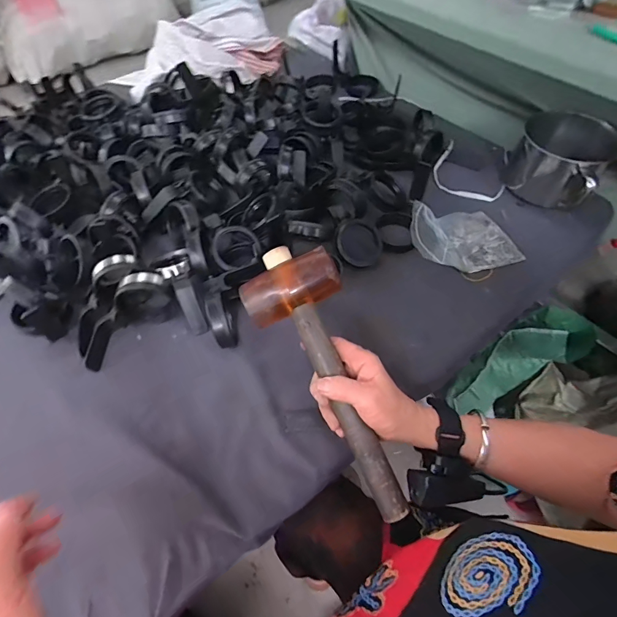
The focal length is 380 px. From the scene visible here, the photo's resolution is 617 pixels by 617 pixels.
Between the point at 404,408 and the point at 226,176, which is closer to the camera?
the point at 404,408

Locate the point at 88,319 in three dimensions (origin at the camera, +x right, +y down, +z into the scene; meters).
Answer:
(-0.284, 0.015, 0.483)

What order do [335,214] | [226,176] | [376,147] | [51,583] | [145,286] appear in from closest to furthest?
1. [51,583]
2. [145,286]
3. [335,214]
4. [226,176]
5. [376,147]

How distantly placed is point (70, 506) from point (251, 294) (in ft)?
0.918

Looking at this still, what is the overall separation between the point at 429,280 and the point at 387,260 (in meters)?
0.067

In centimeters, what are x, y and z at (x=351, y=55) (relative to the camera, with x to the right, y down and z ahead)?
(9.9, -59.2, 89.1)

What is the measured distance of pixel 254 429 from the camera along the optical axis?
41.4 cm

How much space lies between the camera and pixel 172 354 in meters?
0.477

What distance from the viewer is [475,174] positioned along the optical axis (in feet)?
2.113

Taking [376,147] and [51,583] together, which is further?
[376,147]

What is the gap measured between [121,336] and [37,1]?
2.116 meters

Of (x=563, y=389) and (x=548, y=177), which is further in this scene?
(x=563, y=389)

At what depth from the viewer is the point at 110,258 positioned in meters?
0.490

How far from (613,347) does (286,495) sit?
2.741ft

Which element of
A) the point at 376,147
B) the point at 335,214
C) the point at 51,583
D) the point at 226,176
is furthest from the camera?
the point at 376,147

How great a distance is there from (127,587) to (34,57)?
2.271 metres

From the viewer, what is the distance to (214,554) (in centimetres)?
34.9

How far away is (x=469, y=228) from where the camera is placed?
559mm

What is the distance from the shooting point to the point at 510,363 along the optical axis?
74.9 centimetres

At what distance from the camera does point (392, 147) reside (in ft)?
2.144

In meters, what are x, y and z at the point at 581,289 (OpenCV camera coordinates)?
(0.767, -0.052, 1.068)

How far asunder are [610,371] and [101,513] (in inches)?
43.69

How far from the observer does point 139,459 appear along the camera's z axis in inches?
15.80
